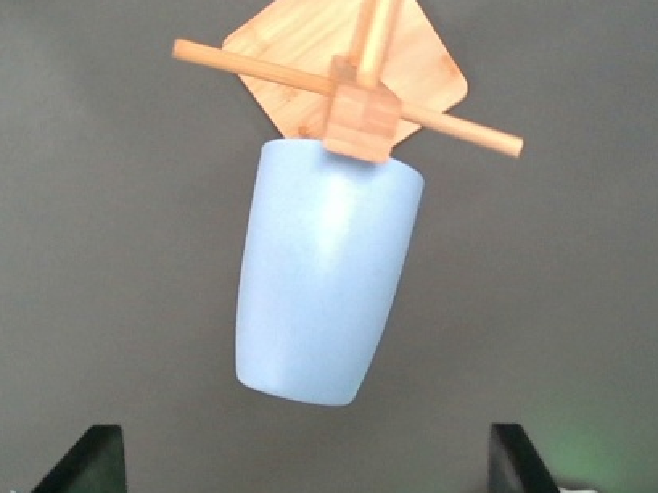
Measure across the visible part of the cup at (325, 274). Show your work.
Real span ≈ 6.8 cm
Endpoints: (243, 256), (394, 290)
Apparent span = √((394 - 243)² + (290 - 256)²) = 155 px
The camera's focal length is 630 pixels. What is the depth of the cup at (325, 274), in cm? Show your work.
Depth = focal length · real span / apparent span = 630 · 6.8 / 155 = 27.6 cm
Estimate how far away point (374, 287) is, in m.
0.265
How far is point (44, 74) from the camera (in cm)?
55.7
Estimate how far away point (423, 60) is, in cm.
55.3
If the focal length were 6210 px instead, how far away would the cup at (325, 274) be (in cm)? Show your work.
Depth = focal length · real span / apparent span = 6210 · 6.8 / 155 = 272.4 cm
